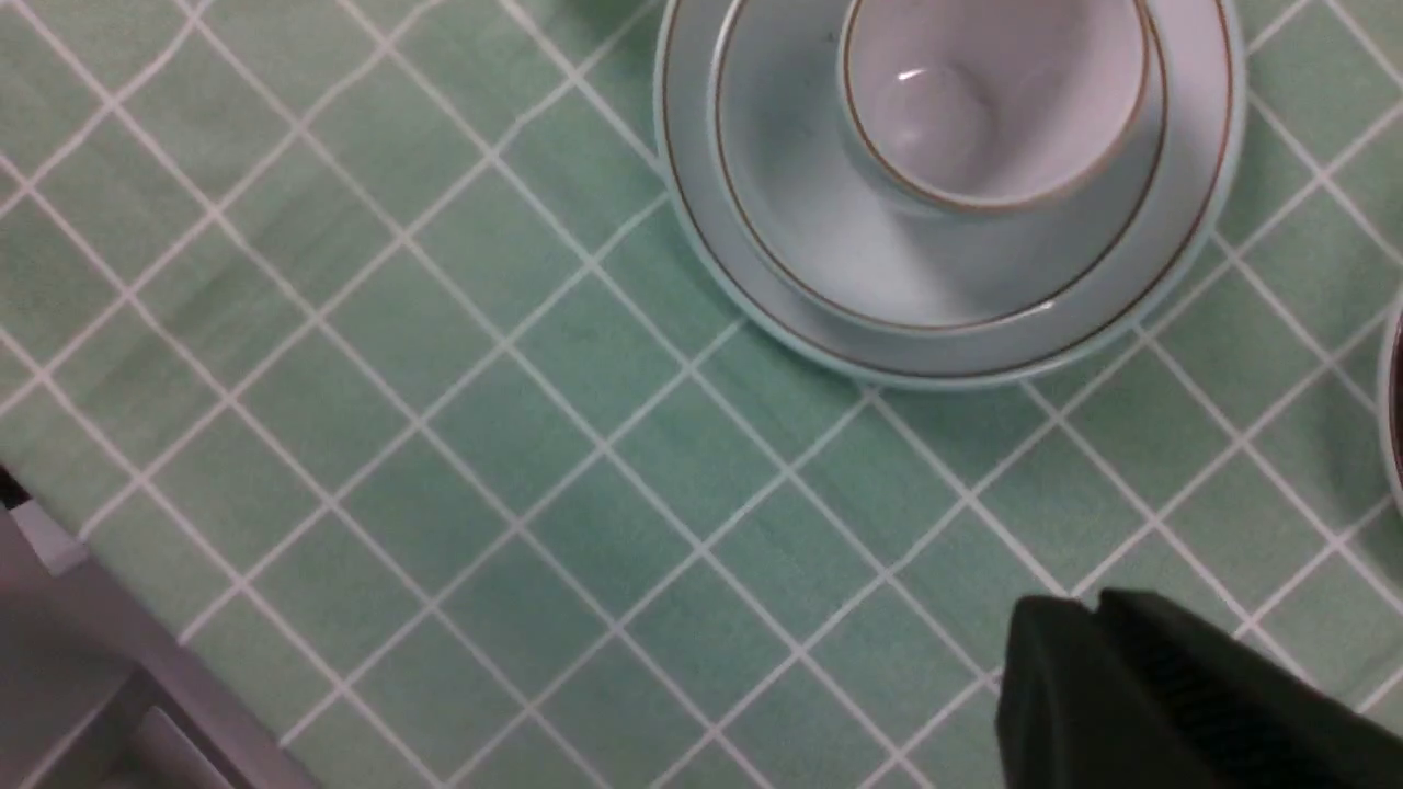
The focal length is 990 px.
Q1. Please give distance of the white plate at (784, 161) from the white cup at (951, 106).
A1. 2.4 inches

